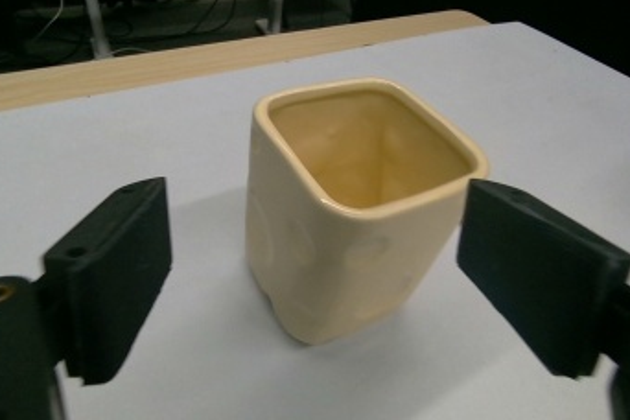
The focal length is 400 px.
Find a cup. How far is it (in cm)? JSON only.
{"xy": [363, 164], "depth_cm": 22.8}
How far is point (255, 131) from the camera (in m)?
0.17
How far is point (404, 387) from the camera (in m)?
0.21
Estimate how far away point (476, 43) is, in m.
0.51
